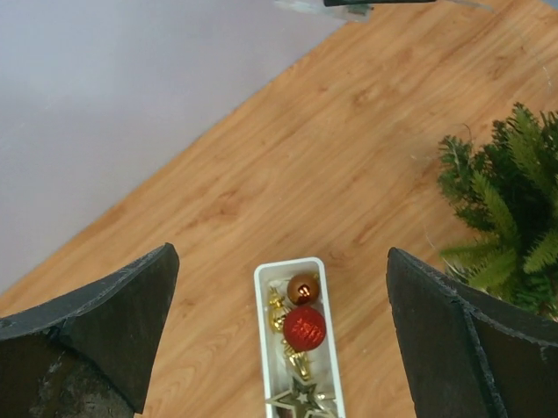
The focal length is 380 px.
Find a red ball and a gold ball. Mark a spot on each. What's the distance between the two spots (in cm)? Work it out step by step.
Red ball: pixel (305, 329), depth: about 48.4 cm
Gold ball: pixel (302, 288), depth: about 53.5 cm
Gap in the image plane: about 4.2 cm
Depth gap = 53.5 - 48.4 = 5.1 cm
Total distance = sqrt(gap in the image plane^2 + depth gap^2) = sqrt(4.2^2 + 5.1^2) = 6.6 cm
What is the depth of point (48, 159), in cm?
54.2
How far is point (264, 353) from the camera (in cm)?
49.7
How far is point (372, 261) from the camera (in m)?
0.574
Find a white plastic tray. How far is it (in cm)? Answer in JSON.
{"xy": [274, 272], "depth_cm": 55.1}
